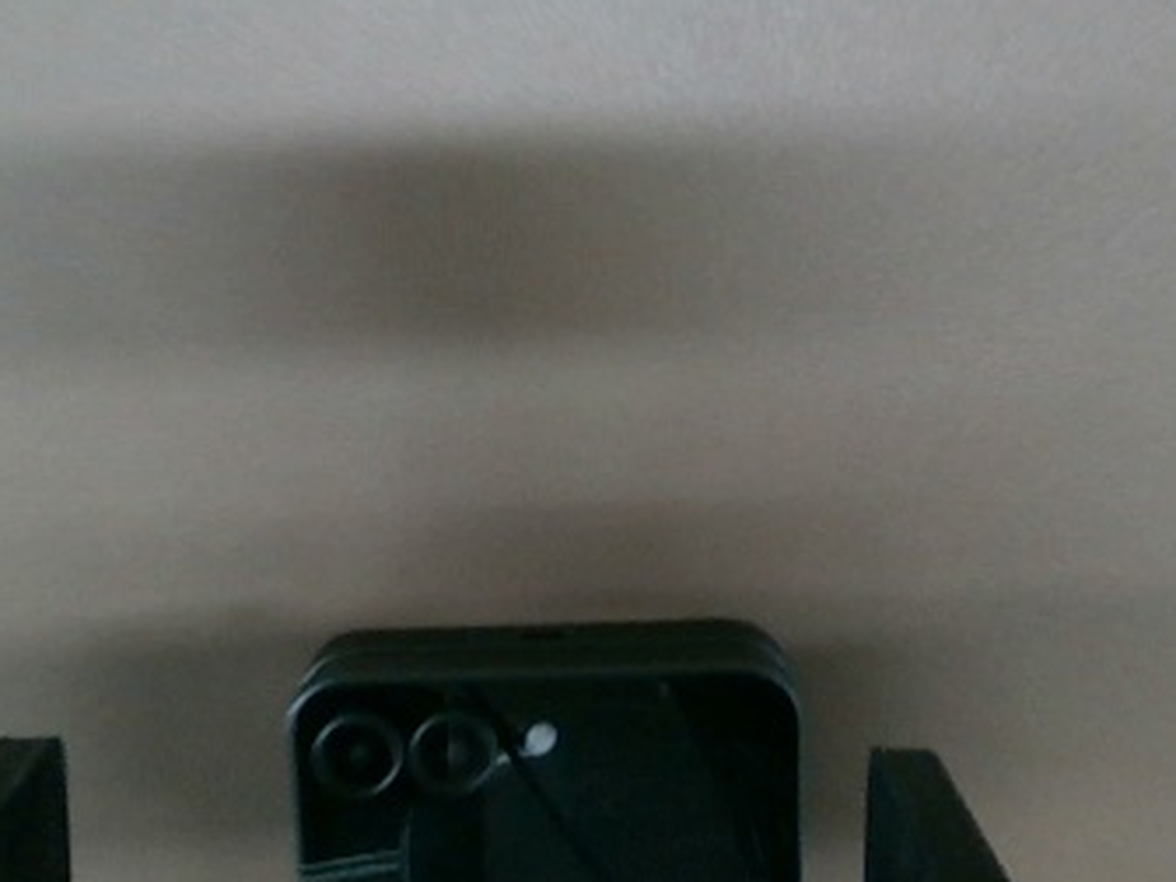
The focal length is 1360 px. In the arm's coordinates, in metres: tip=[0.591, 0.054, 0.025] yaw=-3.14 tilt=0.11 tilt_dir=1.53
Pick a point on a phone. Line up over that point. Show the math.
Phone: pixel (551, 827)
Where the gripper would land: (481, 697)
Gap right in the image: about 0.009 m
Gap up in the image: about -0.019 m
Image right, in the arm's axes = (cos(yaw), sin(yaw)) = (cos(-3.14), sin(-3.14)) = (-1.000, -0.002)
Image up, in the arm's axes = (-sin(yaw), cos(yaw)) = (0.002, -1.000)
Move = gap right * image right + gap up * image up = 0.009 * (-1.000, -0.002) + (-0.019) * (0.002, -1.000) = (-0.009, 0.019) m
Target = tip + move = (0.591, 0.054) + (-0.009, 0.019) = (0.582, 0.073) m
Length of the move = sqrt((-0.009)^2 + 0.019^2) = 0.021 m
Lined up before the move (within 0.02 m)? 0.021 >= 0.02, so no
